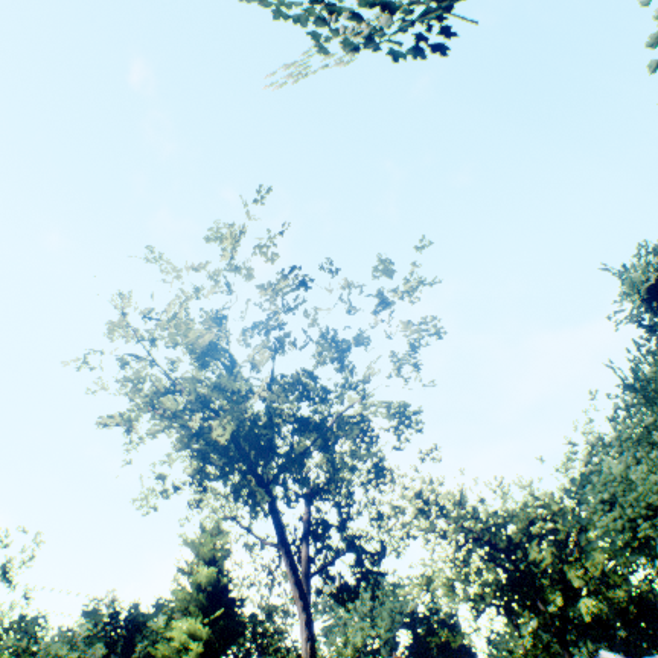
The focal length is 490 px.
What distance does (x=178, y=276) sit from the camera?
1905cm

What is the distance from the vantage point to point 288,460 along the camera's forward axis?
18.8 m

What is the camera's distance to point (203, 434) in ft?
67.5

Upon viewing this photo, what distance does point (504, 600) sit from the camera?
44987mm

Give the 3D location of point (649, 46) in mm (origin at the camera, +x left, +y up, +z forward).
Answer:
(-7296, 6483, 11698)

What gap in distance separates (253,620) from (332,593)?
114 ft

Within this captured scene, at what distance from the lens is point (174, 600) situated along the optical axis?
28.2 meters

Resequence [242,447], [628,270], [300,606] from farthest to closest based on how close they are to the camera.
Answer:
[628,270] → [242,447] → [300,606]

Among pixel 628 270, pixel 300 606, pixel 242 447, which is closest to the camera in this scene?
pixel 300 606

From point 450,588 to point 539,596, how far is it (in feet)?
27.1

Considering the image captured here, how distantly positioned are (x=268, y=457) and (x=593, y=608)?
93.9 feet

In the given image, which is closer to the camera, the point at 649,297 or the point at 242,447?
the point at 242,447

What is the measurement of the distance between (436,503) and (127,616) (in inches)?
2049

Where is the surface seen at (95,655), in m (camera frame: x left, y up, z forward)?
(32.93, -45.68, 66.08)

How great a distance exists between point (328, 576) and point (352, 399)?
807 centimetres

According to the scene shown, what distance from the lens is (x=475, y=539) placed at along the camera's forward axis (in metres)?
42.2

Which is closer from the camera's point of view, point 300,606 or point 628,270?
point 300,606

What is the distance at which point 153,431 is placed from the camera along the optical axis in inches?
813

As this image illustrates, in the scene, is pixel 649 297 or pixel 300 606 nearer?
pixel 300 606

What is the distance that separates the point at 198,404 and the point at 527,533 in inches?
1463

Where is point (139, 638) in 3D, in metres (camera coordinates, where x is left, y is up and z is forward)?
(25.68, -41.55, 63.72)

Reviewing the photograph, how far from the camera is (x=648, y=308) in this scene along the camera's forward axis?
90.8 ft

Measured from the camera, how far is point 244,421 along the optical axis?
18.2m
